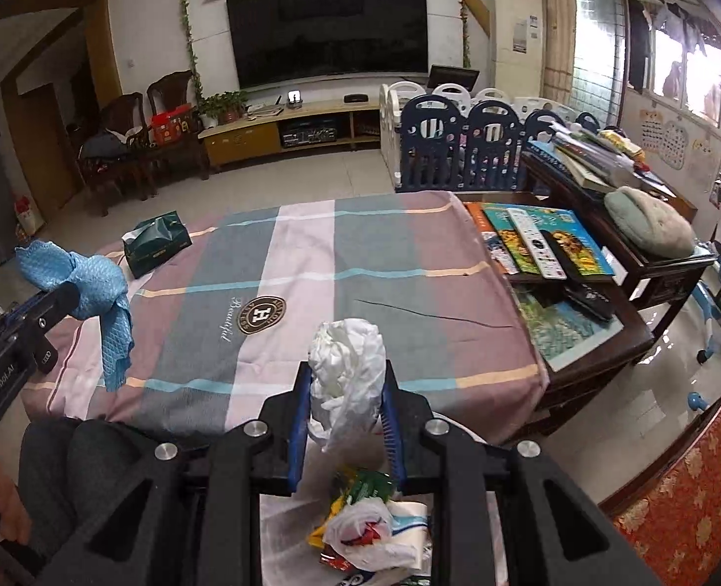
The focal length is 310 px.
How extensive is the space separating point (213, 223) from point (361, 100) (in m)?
2.12

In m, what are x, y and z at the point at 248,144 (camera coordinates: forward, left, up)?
(2.092, 0.878, 1.177)

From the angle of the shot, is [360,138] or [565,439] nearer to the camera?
[565,439]

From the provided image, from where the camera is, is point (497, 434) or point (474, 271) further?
point (474, 271)

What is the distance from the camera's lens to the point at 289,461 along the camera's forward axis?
6.9 centimetres

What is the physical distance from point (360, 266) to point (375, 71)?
2.49m

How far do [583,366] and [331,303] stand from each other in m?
0.40

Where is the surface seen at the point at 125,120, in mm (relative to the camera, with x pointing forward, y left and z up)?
(1919, 2242, 1685)

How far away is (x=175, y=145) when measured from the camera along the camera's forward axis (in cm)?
192.1

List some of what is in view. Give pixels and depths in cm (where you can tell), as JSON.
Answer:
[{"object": "crumpled white plastic wrapper", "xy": [346, 363]}, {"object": "cloth", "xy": [87, 289], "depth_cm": 12.9}]

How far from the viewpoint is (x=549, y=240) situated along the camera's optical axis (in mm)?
491

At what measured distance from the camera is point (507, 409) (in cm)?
34.1

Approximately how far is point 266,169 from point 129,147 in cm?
133.4

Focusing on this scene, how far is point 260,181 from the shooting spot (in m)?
2.03

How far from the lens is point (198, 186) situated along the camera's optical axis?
6.938 ft

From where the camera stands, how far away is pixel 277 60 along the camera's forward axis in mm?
1950

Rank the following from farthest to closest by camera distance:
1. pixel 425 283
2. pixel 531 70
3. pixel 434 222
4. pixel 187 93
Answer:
pixel 187 93 → pixel 531 70 → pixel 434 222 → pixel 425 283

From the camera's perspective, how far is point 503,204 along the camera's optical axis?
24.32 inches
